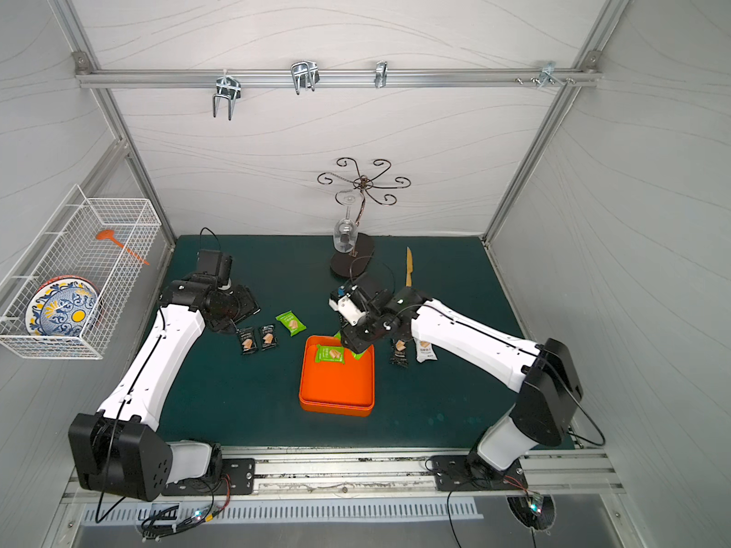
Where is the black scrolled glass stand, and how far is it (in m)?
(352, 265), 1.162 m
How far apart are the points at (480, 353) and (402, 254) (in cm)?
72.5
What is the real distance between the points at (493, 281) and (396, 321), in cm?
71.1
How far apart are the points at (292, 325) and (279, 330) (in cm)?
4.1
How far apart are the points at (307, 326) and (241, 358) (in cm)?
20.9
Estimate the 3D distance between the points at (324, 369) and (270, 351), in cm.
16.1
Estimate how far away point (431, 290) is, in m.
1.092
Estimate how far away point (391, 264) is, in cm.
115.9
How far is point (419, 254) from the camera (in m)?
1.197
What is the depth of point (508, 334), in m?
0.500
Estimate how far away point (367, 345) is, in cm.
74.0
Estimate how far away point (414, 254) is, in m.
1.196
